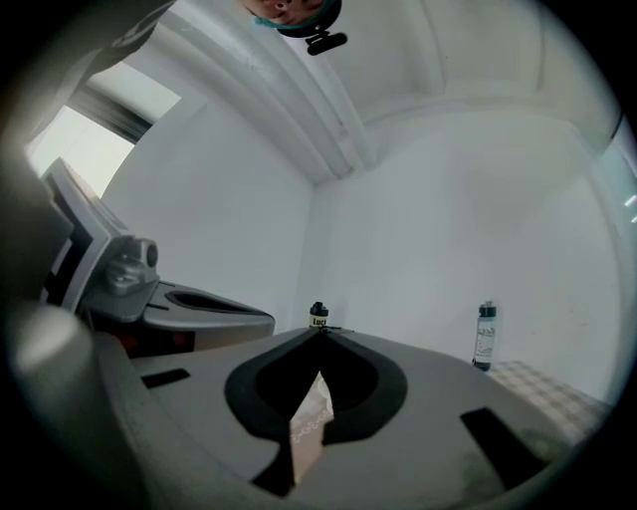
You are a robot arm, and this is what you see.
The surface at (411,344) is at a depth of 53.8 centimetres.
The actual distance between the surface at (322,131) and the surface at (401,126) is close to 73.4 centimetres.
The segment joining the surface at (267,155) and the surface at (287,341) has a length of 110.4 centimetres.
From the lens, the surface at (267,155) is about 87.1 centimetres away.
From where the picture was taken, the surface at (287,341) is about 7.9 centimetres away.
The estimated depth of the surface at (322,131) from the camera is 78.2 centimetres.
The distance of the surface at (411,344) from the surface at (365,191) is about 90.2 centimetres.
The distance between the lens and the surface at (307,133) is 80.6 centimetres.
